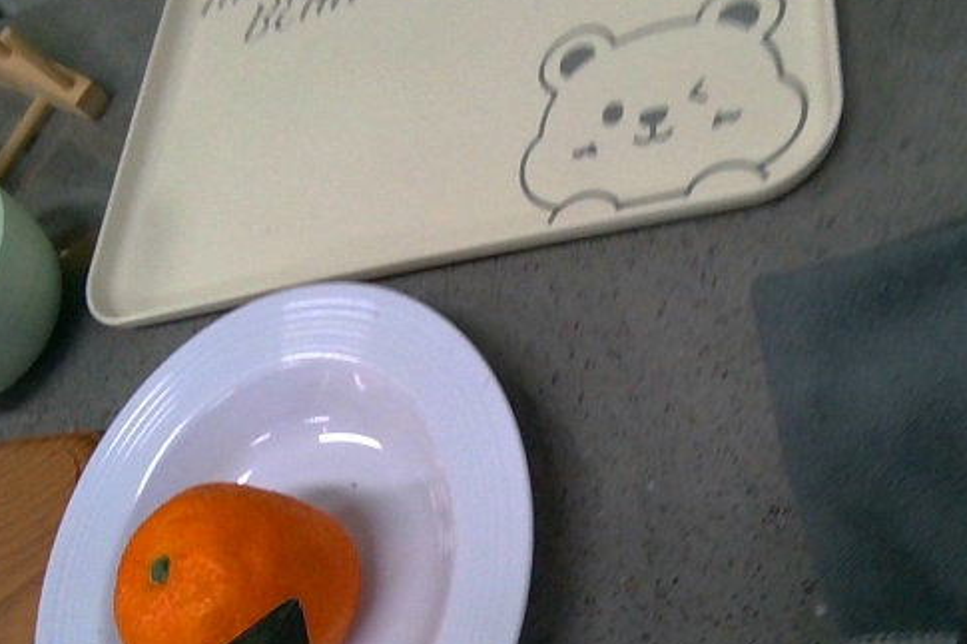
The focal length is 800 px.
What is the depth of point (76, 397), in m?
0.41
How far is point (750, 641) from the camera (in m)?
0.23
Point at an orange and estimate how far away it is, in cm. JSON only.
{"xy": [222, 553], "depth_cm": 23.7}
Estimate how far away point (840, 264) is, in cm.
24.9
